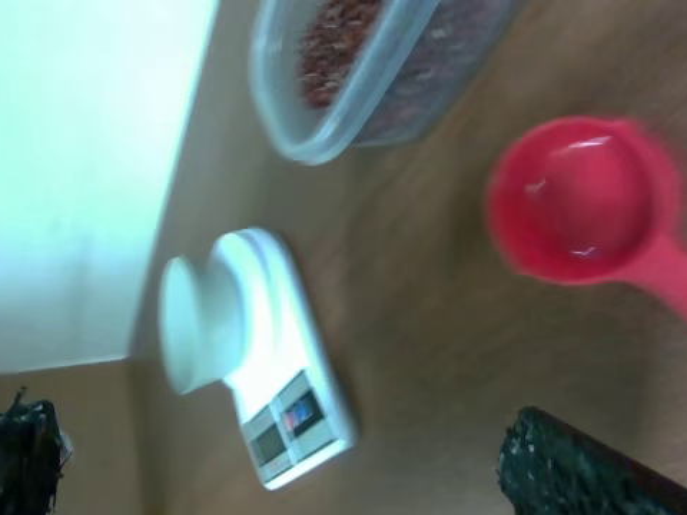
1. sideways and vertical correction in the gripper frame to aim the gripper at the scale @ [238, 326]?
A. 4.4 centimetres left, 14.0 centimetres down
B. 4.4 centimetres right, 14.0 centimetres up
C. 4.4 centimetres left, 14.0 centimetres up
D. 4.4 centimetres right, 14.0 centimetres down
A.
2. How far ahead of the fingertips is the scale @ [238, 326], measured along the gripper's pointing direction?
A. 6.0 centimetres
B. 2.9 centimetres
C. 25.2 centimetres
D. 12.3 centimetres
C.
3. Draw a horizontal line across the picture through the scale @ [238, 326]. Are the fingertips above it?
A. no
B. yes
A.
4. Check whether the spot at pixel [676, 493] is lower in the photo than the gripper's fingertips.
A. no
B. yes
B.
